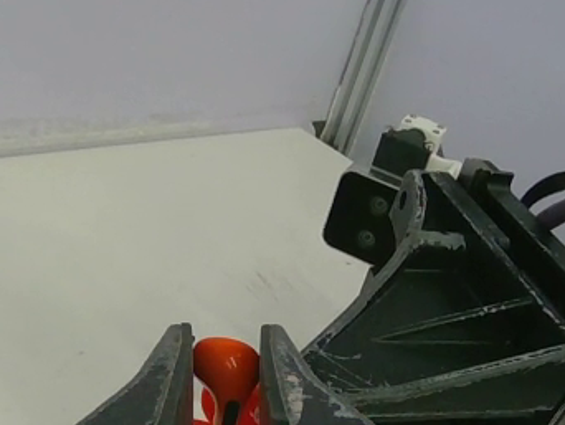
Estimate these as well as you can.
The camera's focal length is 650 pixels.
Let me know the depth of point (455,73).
0.742 m.

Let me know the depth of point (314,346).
0.169 m.

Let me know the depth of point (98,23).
0.556 m.

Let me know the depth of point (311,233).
0.589 m.

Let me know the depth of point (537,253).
0.204 m.

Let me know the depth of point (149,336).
0.410 m.

